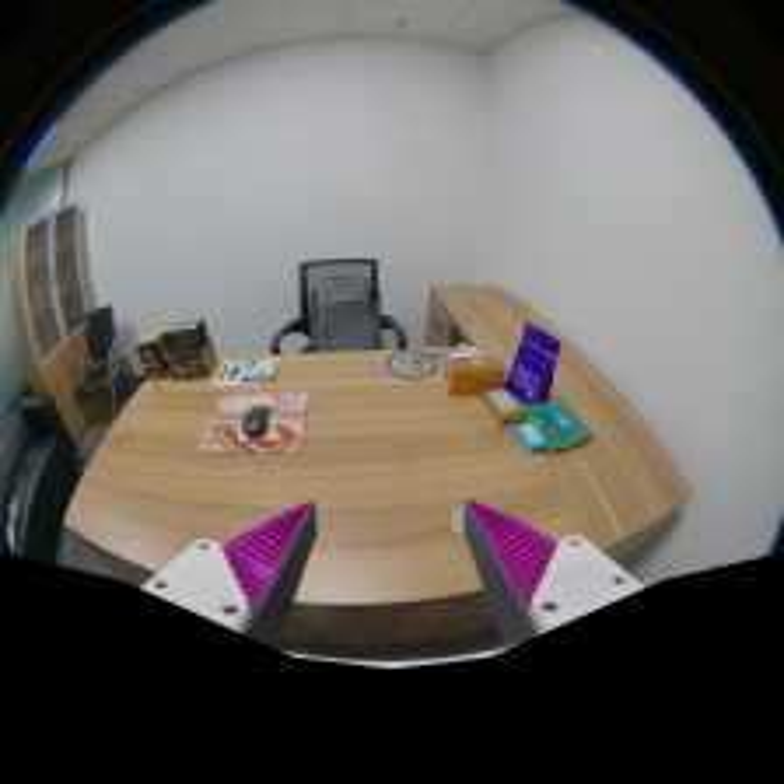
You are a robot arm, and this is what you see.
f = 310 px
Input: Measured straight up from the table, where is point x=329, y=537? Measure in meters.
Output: 0.000
